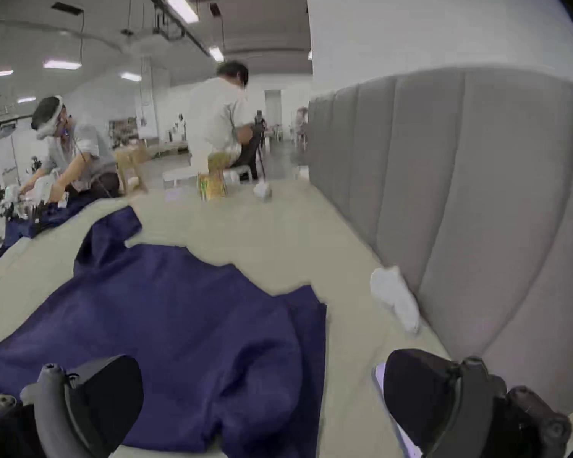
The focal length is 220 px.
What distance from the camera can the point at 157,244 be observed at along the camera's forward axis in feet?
1.527

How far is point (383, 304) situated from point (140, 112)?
32.314 feet

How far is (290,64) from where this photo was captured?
6884mm

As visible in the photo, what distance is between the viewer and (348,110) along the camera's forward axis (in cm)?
51.3

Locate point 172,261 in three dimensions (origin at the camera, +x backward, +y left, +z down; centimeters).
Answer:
(-40.9, 23.7, 6.6)

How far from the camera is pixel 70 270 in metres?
0.368

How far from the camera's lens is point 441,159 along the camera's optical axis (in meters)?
0.252

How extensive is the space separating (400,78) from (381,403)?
0.491m

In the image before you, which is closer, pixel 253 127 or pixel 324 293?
pixel 324 293

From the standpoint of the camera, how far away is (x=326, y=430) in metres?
0.164

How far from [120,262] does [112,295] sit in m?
0.111

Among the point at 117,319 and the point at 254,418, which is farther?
the point at 117,319

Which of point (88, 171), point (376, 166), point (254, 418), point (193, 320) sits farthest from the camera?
point (88, 171)

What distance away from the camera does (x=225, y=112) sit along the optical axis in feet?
3.706

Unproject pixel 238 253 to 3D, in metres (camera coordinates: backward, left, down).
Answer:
(-0.462, 0.105, 0.053)

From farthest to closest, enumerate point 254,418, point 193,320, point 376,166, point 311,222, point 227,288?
1. point 311,222
2. point 376,166
3. point 227,288
4. point 193,320
5. point 254,418

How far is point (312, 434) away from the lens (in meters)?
0.157

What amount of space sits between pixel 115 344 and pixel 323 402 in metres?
0.307

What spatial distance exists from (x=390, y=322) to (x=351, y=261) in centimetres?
16.8

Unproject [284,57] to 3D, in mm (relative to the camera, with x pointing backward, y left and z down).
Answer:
(-6726, -122, -6578)

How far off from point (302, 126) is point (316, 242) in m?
6.963

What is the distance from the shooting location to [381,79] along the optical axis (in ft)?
1.161

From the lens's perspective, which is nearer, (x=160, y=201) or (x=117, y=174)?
(x=160, y=201)
